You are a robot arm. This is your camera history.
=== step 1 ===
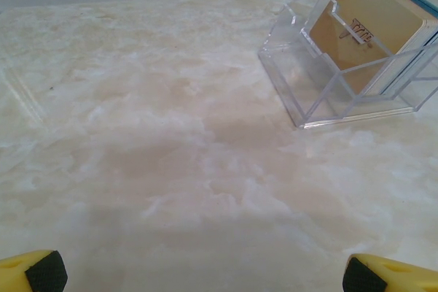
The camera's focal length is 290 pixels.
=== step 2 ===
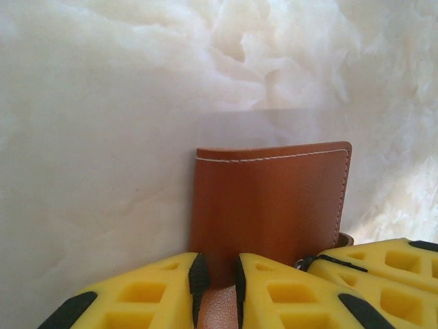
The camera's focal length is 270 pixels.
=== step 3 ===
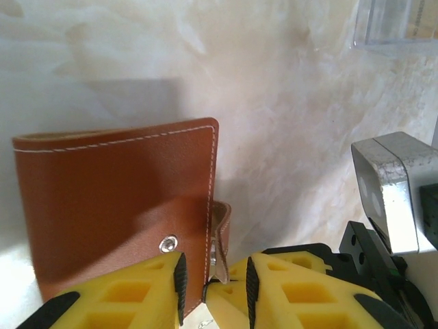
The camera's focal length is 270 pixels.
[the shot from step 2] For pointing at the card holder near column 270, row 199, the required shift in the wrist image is up.
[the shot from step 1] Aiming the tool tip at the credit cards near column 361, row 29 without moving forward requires 112 mm right and 68 mm up.
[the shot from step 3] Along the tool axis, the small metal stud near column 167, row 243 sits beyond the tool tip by 29 mm.
